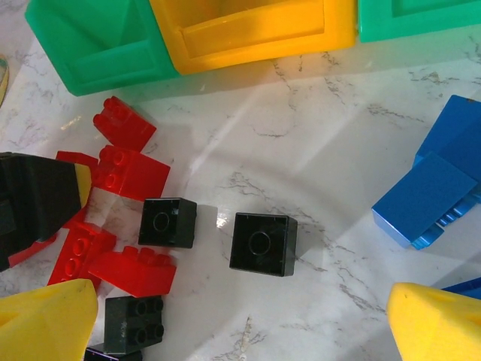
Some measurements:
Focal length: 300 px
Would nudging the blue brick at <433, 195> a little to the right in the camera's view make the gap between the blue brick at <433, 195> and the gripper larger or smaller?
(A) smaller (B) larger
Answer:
B
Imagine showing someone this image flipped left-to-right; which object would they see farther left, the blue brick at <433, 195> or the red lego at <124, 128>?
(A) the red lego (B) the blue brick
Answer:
B
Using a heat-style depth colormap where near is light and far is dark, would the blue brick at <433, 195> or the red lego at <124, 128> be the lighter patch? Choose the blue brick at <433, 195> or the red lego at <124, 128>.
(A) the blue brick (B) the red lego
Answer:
A
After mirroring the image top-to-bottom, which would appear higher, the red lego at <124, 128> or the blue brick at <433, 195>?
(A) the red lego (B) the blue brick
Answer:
B
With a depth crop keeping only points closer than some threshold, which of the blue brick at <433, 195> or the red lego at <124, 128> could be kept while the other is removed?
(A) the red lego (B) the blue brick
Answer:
B
